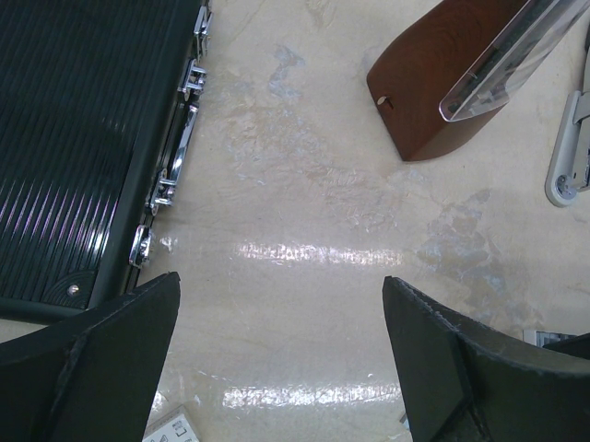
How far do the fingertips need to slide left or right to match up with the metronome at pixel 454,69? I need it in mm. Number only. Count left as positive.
-127
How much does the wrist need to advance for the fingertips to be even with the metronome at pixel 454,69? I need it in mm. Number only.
189
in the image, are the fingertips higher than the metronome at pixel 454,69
no
